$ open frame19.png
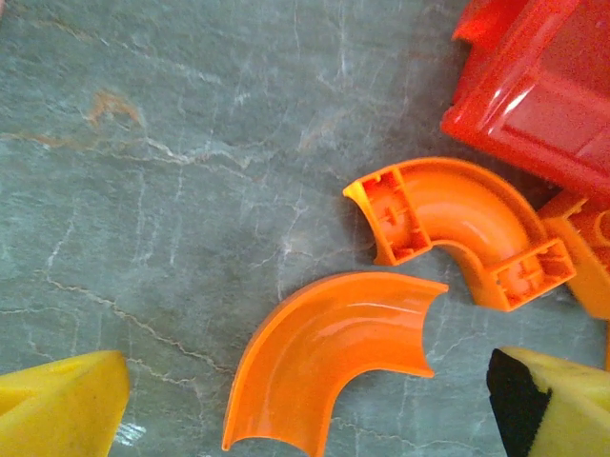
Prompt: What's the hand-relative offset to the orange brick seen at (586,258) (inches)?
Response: right: 4.0 / up: 0.2 / forward: 1.9

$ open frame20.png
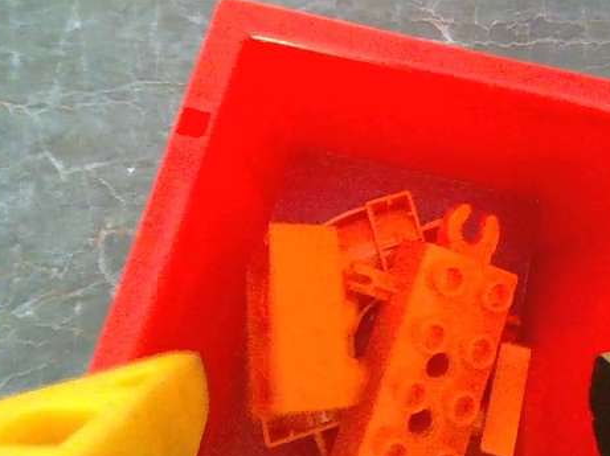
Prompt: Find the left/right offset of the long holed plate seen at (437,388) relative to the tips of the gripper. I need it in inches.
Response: right: 0.5

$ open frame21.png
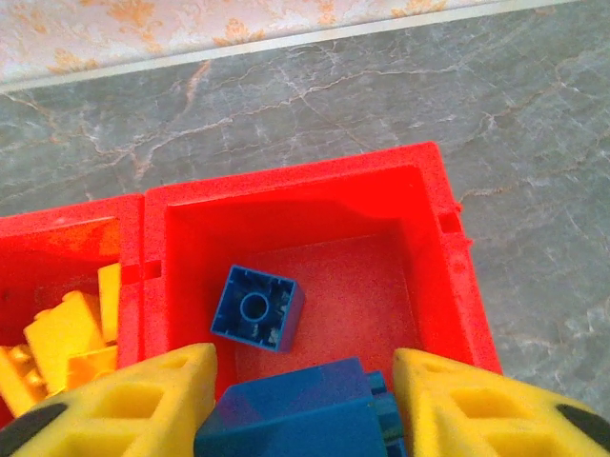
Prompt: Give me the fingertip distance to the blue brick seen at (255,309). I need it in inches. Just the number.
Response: 3.4

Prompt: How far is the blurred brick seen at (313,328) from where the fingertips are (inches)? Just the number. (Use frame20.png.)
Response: 2.0

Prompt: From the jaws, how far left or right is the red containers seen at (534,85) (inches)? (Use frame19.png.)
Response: right: 2.7

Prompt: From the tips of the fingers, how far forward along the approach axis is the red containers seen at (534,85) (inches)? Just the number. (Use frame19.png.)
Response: 2.0

